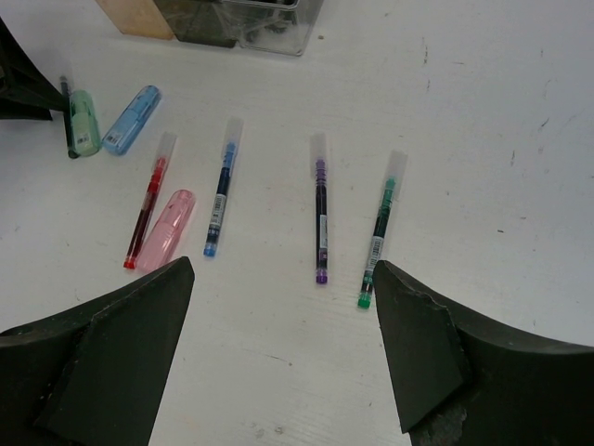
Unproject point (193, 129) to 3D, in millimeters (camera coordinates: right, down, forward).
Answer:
(-108, -103, 376)

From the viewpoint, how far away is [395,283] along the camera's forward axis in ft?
0.392

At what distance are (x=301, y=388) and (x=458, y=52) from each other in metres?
0.345

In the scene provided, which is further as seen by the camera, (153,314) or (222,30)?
(222,30)

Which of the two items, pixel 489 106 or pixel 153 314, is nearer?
pixel 153 314

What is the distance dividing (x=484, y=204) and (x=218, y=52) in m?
0.319

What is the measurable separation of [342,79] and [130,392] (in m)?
0.345

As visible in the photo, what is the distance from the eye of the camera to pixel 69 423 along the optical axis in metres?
0.072

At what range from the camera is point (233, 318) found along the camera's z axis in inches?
12.12

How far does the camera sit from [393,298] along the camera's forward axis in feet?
0.399

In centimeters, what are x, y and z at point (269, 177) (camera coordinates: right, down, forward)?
(-2.6, -4.8, 34.4)

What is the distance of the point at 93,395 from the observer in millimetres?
79

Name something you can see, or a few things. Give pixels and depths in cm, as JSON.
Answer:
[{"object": "red pen", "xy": [149, 209], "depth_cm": 35.2}, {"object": "blue pen", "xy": [220, 199], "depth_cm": 33.8}, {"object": "green pen", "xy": [380, 231], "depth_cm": 30.6}, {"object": "purple pen", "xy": [320, 209], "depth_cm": 31.9}, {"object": "pink highlighter", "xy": [168, 229], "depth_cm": 33.2}]

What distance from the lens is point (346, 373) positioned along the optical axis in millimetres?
280

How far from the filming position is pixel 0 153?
40.9 cm

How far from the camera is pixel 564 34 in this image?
343mm

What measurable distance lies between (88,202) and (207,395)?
0.748 feet

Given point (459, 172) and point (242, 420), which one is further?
point (459, 172)
